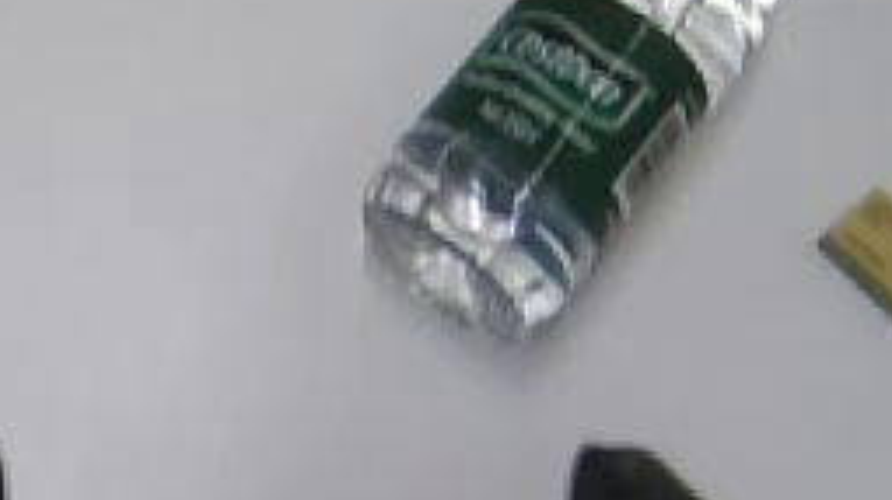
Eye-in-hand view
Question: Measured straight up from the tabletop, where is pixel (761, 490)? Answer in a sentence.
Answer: Its height is 0.0 centimetres.

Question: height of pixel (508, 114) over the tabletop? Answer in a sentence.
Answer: Its height is 5.5 centimetres.

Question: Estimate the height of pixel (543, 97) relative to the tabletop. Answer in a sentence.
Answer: Its height is 5.6 centimetres.

